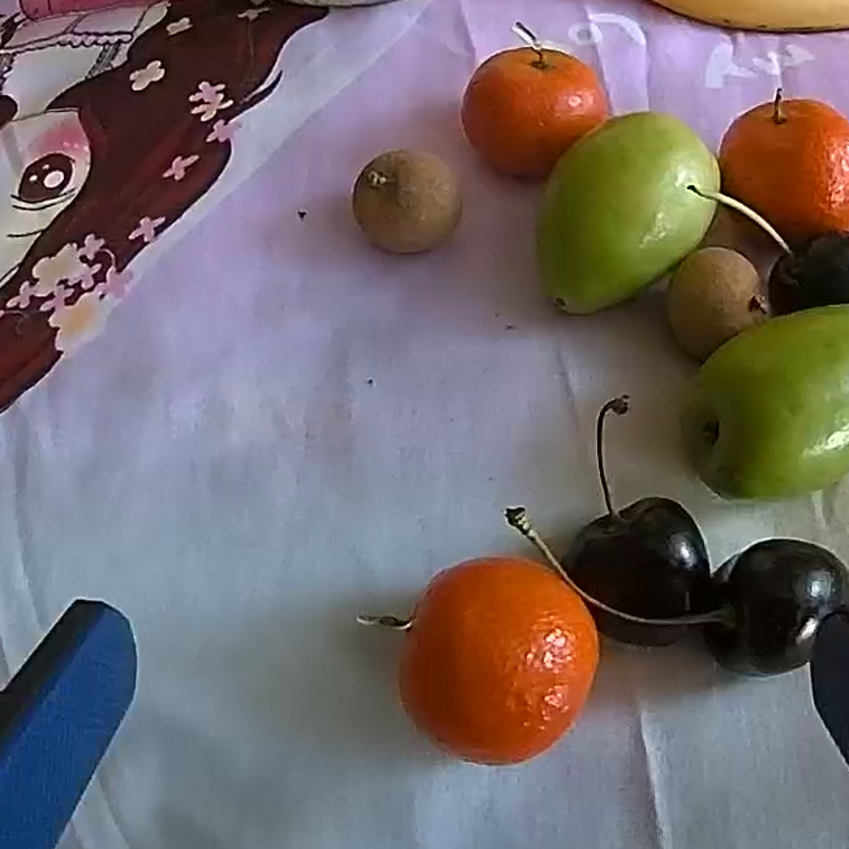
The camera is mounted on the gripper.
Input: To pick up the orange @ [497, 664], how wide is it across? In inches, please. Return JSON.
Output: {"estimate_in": 1.3}
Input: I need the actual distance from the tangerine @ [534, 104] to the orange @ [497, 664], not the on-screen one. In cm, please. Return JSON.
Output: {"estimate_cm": 13.4}
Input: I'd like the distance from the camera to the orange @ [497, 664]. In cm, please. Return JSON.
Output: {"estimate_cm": 12.3}
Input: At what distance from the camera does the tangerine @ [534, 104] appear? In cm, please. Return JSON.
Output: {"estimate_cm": 19.2}
